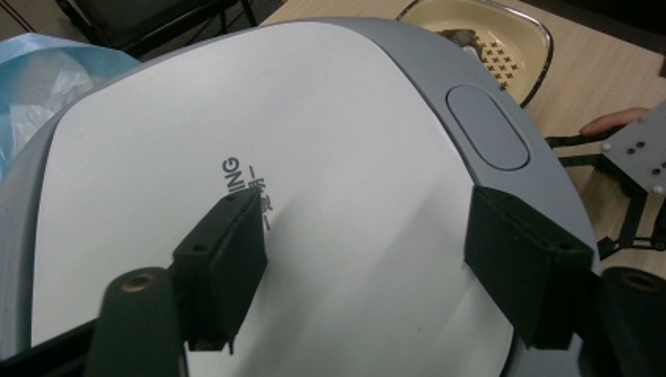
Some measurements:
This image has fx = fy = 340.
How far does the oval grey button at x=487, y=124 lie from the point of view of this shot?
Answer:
5.1 in
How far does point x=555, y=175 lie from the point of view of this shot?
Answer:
4.8 in
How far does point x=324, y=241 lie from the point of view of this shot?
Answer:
3.6 in
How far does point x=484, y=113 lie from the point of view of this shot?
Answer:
5.2 in
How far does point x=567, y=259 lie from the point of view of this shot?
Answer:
2.4 in
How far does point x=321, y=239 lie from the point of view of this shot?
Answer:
3.6 in
